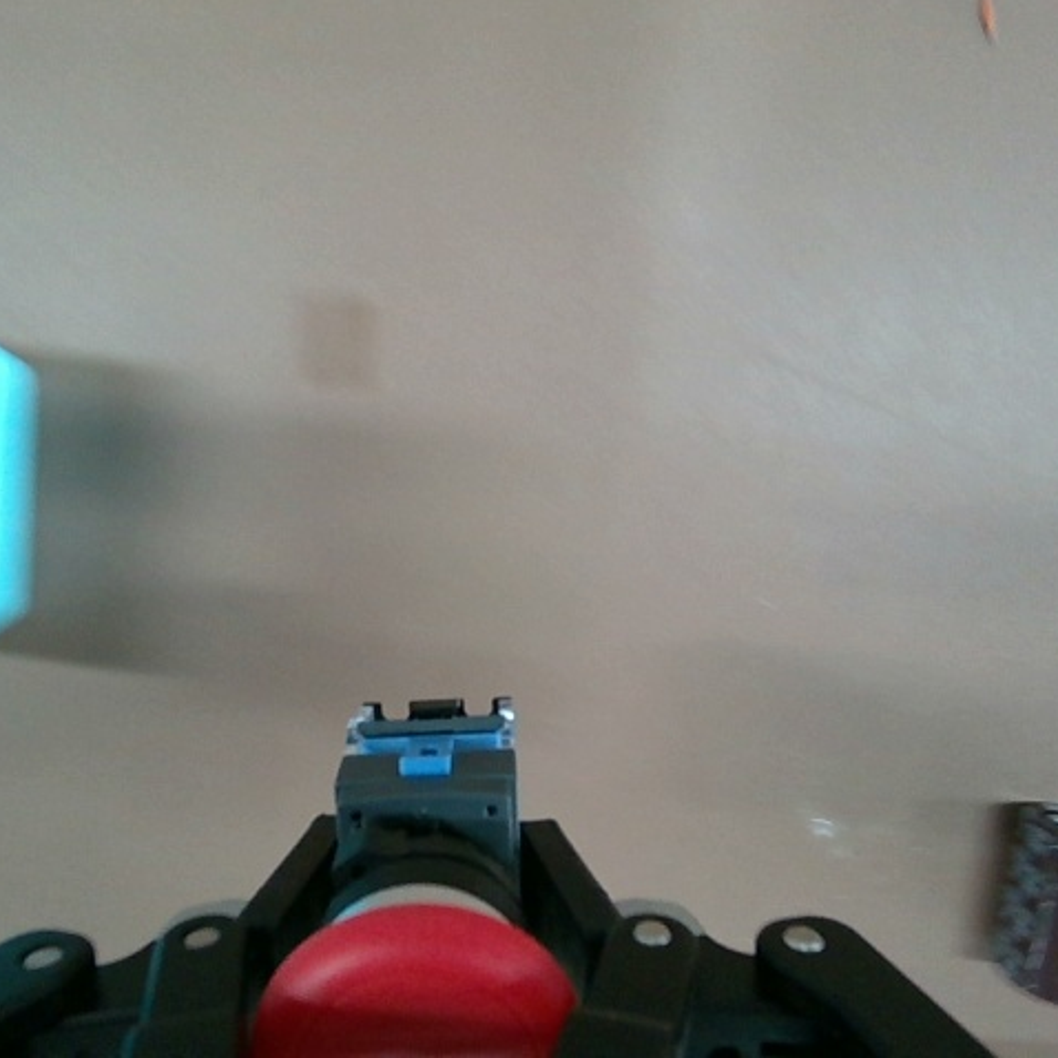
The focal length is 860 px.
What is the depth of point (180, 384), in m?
0.290
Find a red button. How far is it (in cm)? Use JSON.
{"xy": [415, 992], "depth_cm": 9.9}
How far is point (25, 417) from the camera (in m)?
0.294
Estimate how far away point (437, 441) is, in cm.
29.0
